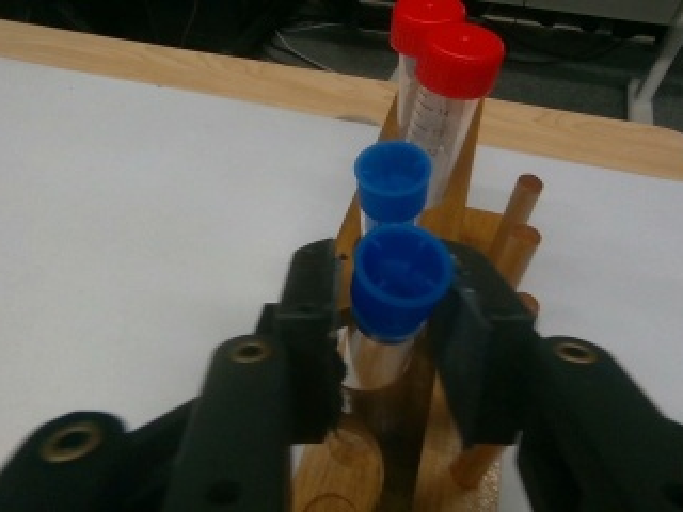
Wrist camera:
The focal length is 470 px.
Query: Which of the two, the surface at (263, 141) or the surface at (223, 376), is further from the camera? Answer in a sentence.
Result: Measured from the camera, the farther of the surface at (263, 141) and the surface at (223, 376) is the surface at (263, 141).
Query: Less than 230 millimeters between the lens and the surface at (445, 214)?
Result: yep
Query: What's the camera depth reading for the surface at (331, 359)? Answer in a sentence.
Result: From the look of it, the surface at (331, 359) is 77 millimeters from the camera.
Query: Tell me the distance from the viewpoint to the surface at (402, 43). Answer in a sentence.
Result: The camera sees the surface at (402, 43) at a depth of 135 millimeters.
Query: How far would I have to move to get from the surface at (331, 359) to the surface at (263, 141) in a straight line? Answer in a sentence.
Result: The Euclidean distance from the surface at (331, 359) to the surface at (263, 141) measures 255 millimeters.
